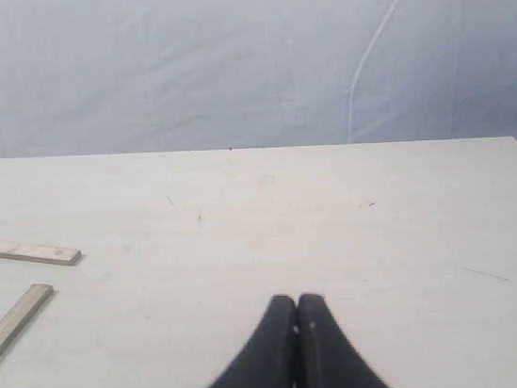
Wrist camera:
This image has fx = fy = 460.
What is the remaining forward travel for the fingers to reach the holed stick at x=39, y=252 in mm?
328 mm
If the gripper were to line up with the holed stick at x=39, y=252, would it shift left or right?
left
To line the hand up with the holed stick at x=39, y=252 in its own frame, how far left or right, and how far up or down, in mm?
left: 259 mm, down: 136 mm
